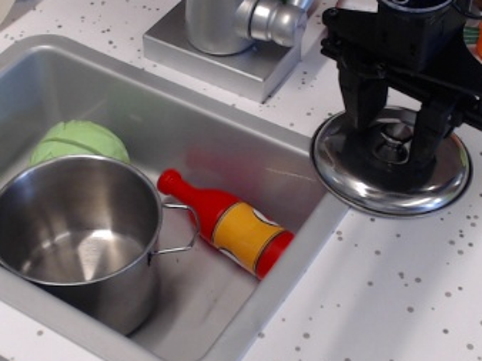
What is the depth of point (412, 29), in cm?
41.6
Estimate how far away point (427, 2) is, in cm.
39.7
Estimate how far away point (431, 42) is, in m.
0.422
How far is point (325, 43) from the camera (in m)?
0.477
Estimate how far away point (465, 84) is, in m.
0.427
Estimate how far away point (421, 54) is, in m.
0.424
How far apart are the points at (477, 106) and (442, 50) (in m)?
0.033
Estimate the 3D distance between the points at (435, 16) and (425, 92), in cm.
5.3
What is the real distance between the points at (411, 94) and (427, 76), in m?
0.027
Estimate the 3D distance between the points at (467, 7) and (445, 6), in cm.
5.0
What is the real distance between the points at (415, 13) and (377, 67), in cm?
6.7
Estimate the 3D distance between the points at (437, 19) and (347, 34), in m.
0.057
